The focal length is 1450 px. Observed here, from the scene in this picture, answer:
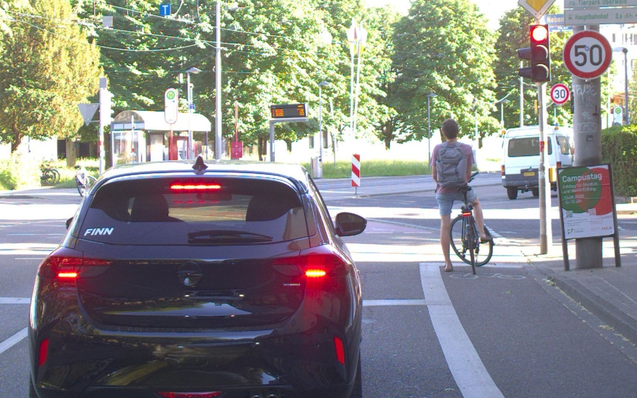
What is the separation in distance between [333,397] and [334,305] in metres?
0.44

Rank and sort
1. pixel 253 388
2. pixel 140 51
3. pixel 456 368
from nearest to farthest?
pixel 253 388 < pixel 456 368 < pixel 140 51

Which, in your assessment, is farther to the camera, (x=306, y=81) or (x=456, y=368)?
(x=306, y=81)

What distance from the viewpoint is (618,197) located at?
3804 cm

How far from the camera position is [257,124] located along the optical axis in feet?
247

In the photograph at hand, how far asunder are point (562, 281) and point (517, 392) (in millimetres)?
7726

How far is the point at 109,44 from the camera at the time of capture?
211 feet

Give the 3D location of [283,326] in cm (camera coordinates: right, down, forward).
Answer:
(-17, 60, 695)

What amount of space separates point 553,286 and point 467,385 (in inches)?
280

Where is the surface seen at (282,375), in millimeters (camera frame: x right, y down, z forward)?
(-173, 851, 7046)

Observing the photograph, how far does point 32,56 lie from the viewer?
211 feet

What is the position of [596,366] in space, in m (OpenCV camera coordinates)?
(1.95, 1.17, 10.25)

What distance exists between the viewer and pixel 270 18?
73242mm

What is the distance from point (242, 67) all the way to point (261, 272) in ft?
225

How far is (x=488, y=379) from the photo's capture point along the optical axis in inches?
383

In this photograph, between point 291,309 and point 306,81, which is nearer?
point 291,309

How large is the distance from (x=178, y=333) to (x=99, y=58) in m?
57.5

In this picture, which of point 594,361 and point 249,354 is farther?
point 594,361

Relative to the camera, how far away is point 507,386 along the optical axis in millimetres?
9476

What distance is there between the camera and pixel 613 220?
1188 inches

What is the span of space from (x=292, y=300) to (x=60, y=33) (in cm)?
5722

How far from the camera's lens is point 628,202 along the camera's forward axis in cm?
3725

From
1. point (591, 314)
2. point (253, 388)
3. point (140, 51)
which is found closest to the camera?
point (253, 388)
